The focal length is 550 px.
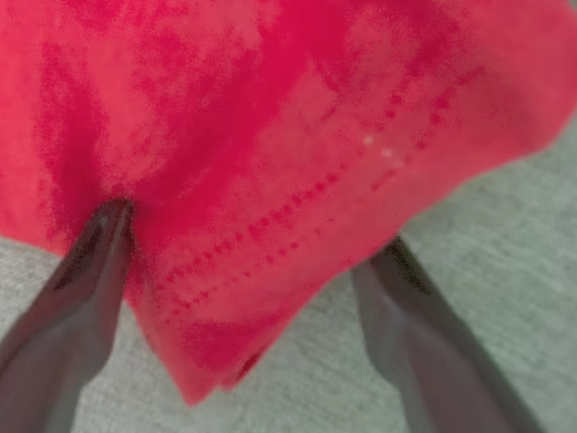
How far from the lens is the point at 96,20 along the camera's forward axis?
7.8 cm

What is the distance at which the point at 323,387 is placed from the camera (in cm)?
10.7

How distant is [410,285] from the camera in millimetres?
86

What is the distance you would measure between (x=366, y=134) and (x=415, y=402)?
0.038m

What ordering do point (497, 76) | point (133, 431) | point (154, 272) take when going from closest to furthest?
point (497, 76)
point (154, 272)
point (133, 431)

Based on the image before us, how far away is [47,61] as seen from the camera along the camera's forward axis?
3.19 inches

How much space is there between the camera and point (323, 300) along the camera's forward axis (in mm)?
97

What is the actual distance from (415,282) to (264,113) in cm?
3.5

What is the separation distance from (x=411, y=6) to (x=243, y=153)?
0.032 meters

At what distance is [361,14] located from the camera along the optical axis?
0.073 meters

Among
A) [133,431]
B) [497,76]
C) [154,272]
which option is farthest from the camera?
[133,431]

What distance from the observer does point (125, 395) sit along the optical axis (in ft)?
0.376

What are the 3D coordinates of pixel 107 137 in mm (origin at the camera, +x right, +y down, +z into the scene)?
(-30, -13, 87)

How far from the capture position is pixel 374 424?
0.361 ft

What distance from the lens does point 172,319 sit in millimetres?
97

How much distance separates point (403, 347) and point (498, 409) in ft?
0.050

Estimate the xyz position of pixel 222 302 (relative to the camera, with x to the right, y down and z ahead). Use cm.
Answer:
(-1.2, 1.5, 9.3)

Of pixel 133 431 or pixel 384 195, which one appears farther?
pixel 133 431

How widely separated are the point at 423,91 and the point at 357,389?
0.058m

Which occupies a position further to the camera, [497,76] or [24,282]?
[24,282]

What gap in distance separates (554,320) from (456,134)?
0.127 ft

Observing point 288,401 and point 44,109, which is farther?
point 288,401

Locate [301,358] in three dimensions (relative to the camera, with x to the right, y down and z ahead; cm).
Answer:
(0.2, 2.6, 10.4)
